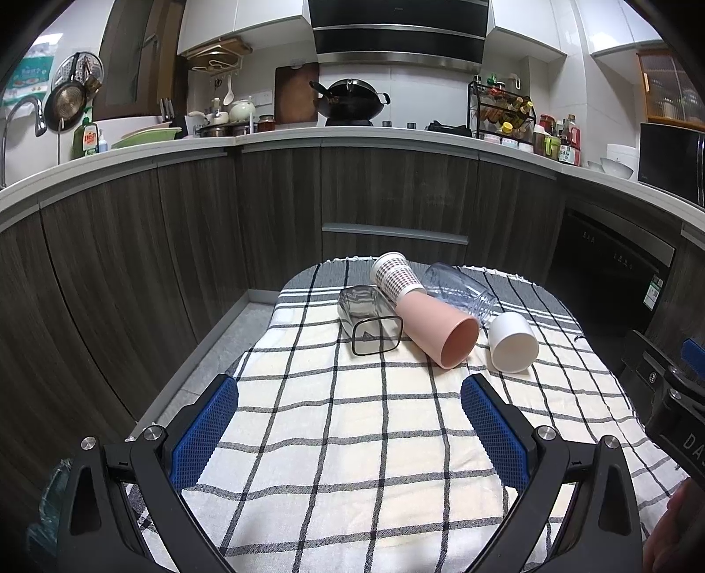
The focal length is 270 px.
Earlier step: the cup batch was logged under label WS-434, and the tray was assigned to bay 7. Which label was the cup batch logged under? WS-434
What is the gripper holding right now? Nothing, it is open and empty.
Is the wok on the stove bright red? No, the wok is black.
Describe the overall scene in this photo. This is a kitchen with dark wood-grain lower cabinets and a pale countertop that holds cookware, bottles and jars. In front is a surface covered with a checked cloth, where several cups and clear containers lie grouped together. Two dark gripper fingers with blue pads reach in from the bottom of the view.
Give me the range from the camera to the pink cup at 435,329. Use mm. 310
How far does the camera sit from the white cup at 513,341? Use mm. 294
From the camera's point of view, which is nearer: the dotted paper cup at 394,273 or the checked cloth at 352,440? checked cloth
